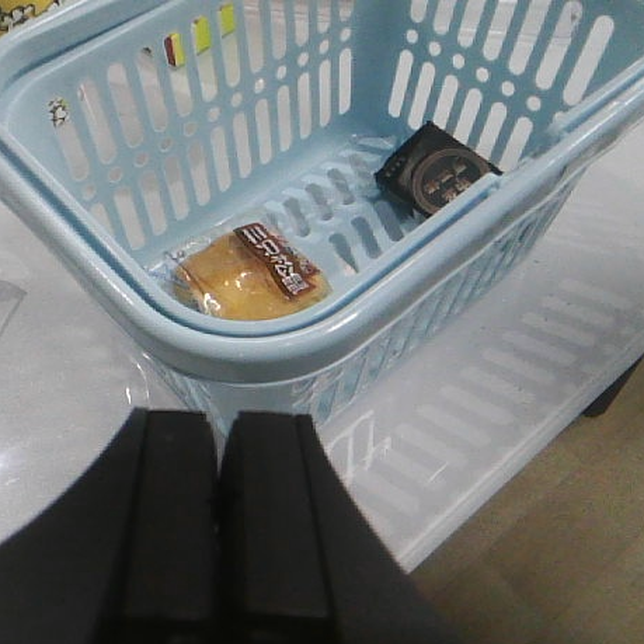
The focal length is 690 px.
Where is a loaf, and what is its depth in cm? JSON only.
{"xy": [250, 274], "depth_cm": 40.2}
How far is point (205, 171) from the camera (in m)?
0.452
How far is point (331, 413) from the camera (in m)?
0.384
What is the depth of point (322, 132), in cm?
50.9
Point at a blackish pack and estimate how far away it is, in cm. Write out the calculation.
Position in the image: (437, 170)
Endpoints: (405, 205), (464, 146)
Span in pixels = sqrt((464 - 405)^2 + (205 - 146)^2) = 83 px
Actual span: about 5.4 cm
Depth = focal length * actual span / span in pixels = 690 * 5.4 / 83 = 44.9 cm
